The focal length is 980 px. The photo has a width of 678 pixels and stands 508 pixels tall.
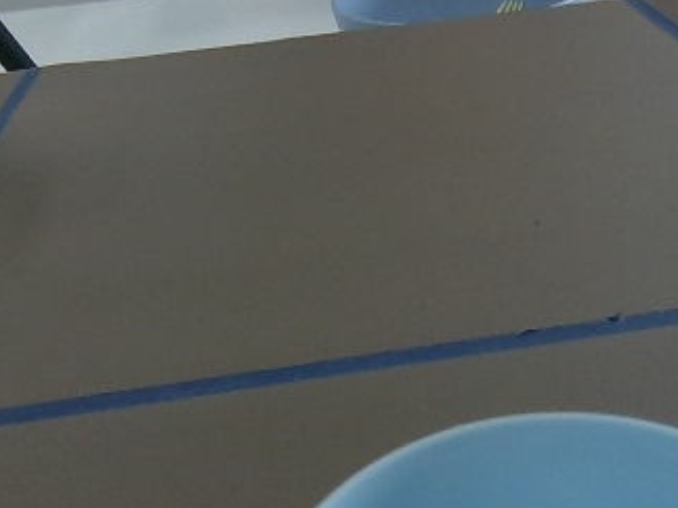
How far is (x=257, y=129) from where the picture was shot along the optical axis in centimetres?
52.0

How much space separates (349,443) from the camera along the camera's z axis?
27.8 centimetres

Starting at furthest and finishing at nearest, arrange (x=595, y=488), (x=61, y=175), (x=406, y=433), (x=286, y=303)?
(x=61, y=175)
(x=286, y=303)
(x=406, y=433)
(x=595, y=488)

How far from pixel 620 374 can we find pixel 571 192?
134 mm

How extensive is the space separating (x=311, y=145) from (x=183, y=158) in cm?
6.3

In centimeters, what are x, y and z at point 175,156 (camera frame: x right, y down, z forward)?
(-8.0, -4.8, 49.9)

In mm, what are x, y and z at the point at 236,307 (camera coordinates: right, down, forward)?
(-37, 20, 357)

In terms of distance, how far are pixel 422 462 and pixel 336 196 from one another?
29.6cm

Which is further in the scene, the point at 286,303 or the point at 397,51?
the point at 397,51

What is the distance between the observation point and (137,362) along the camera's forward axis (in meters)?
0.333

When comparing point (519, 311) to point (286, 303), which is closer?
point (519, 311)

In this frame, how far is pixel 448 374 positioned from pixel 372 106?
0.259m

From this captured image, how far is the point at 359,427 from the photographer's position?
28.5cm

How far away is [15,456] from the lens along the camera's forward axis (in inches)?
11.62

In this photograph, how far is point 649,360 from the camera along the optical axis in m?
0.295

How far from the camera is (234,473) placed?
274mm

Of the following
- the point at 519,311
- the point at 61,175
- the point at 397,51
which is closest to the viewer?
the point at 519,311

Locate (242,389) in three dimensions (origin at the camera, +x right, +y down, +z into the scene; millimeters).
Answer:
(-30, 43, 311)

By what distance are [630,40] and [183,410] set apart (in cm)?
39.8

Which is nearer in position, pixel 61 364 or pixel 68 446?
pixel 68 446

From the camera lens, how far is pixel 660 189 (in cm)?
40.0

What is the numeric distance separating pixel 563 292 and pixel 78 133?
0.310 m

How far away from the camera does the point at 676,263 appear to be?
1.130ft
